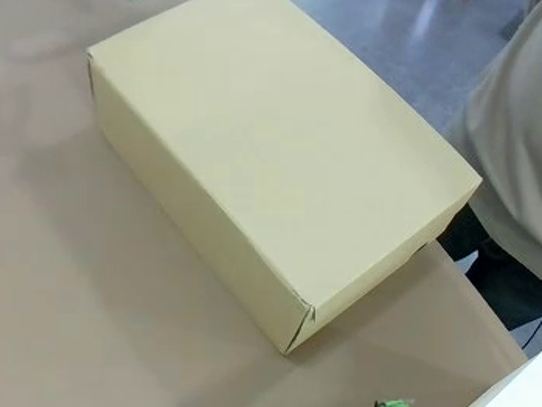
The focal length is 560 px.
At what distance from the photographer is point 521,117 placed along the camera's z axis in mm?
609

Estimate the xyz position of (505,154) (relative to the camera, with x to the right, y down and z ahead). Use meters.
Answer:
(0.287, -0.065, 0.652)

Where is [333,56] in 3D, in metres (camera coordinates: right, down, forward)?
(0.063, -0.148, 0.555)

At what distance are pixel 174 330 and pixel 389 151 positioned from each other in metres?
0.254

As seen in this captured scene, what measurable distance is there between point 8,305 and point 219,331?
0.207 metres

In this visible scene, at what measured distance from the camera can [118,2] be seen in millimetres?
744

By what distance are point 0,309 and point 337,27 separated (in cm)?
197.8

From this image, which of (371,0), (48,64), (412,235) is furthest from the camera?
(371,0)

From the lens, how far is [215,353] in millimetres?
500

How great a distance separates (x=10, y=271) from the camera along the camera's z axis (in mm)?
512

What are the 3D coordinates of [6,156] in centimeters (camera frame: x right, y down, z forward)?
(-29.4, -5.9, 58.4)

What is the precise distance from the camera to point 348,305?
0.514m

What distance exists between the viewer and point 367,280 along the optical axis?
18.61 inches

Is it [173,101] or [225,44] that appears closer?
[173,101]

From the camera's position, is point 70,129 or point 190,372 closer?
point 190,372

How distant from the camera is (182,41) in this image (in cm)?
53.6

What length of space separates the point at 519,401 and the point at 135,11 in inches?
25.97

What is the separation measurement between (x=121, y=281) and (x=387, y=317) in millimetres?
263

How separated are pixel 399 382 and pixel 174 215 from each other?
0.273 metres

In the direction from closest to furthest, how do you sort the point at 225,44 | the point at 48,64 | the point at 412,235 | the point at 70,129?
the point at 412,235 < the point at 225,44 < the point at 70,129 < the point at 48,64

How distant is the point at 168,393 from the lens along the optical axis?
0.473m

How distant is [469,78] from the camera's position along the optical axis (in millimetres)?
2170

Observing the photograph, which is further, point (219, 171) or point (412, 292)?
point (412, 292)
